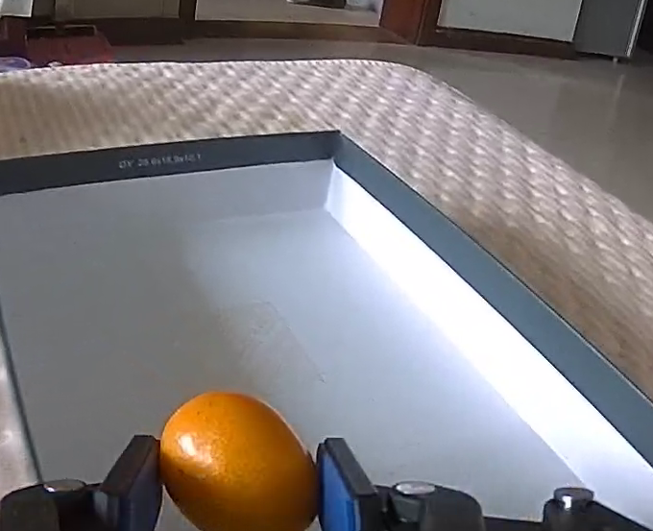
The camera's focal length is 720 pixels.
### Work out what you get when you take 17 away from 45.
28

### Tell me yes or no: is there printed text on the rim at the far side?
Yes, there is small pale printing on the far rim.

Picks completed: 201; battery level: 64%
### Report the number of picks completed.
201 picks

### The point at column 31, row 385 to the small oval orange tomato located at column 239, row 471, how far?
about 5 inches

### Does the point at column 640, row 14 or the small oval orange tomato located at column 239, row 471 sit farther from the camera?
the point at column 640, row 14

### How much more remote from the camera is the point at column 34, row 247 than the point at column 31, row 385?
about 2 inches

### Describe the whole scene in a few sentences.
An open box with a dark rim and pale interior sits on a beige, textured padded surface. At the bottom edge, dark gripper fingers are on either side of a shiny orange item. Behind the padded surface are a glossy floor and some brown wooden trim.

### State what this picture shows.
A gripper has a smooth, rounded orange item between its dark fingers, above a shallow box with a pale inside.

